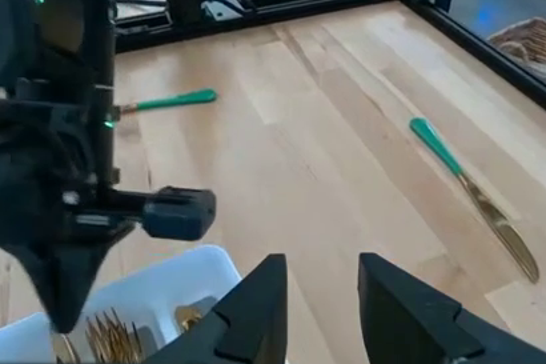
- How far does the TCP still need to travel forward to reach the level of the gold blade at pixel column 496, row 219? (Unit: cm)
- Approx. 29.3 cm
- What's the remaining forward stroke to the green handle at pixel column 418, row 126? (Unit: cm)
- Approx. 42.1 cm
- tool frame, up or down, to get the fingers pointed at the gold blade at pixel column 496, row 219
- Down
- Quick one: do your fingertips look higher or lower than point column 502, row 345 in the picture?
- Higher
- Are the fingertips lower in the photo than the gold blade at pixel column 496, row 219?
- Yes
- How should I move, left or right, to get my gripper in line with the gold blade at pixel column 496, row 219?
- Right
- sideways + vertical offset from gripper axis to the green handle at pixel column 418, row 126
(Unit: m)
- 0.146 m to the right / 0.043 m down
